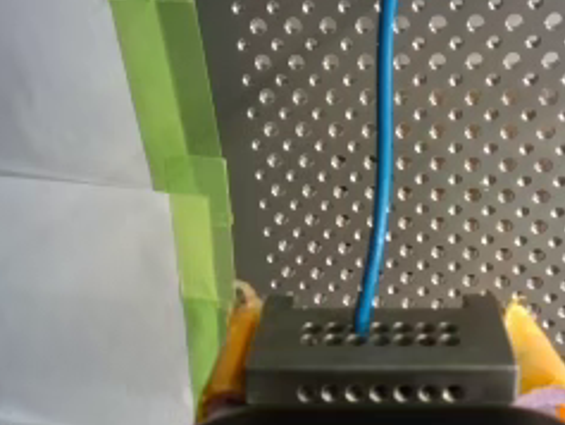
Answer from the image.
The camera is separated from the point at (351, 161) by 43.0 cm.
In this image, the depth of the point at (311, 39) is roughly 40.4 cm.
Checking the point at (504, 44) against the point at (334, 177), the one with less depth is the point at (504, 44).
